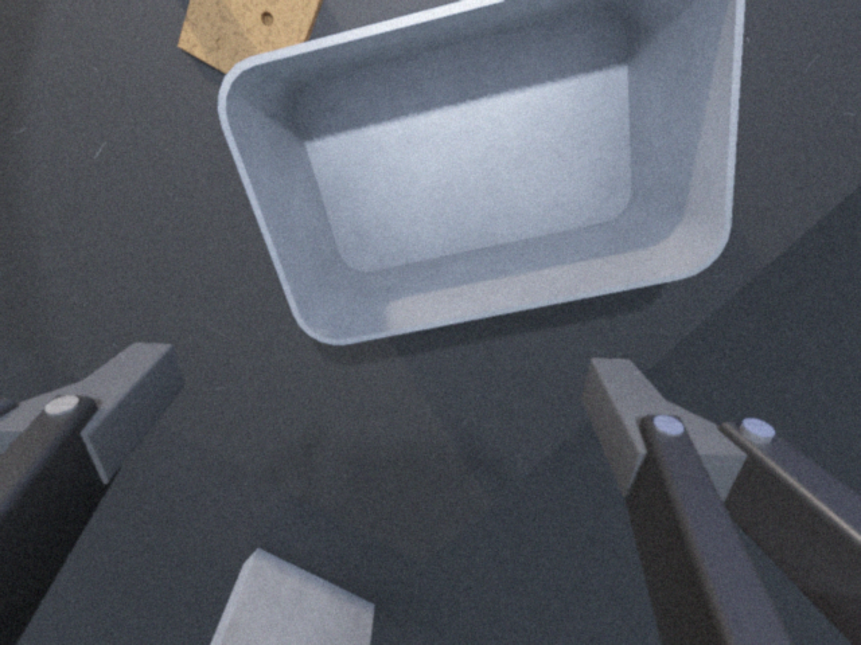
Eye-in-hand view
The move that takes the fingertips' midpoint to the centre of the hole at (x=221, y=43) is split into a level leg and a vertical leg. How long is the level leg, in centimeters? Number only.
22.9
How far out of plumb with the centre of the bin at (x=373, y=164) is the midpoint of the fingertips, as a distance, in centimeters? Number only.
5.2
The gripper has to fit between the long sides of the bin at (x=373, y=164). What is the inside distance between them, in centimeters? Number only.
21.4
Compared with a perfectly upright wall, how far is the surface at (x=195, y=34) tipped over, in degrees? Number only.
90
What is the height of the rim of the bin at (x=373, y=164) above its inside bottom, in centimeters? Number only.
18.4
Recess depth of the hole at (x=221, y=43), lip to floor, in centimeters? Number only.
0.3
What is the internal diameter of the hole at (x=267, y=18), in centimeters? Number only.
1.3
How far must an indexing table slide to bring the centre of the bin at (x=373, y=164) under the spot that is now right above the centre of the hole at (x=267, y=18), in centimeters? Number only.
23.9
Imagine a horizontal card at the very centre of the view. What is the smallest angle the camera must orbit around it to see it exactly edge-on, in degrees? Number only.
65
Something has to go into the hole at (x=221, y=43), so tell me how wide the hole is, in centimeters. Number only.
1.0
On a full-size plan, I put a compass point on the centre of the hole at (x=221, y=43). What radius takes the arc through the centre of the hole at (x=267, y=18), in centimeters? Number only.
5.3
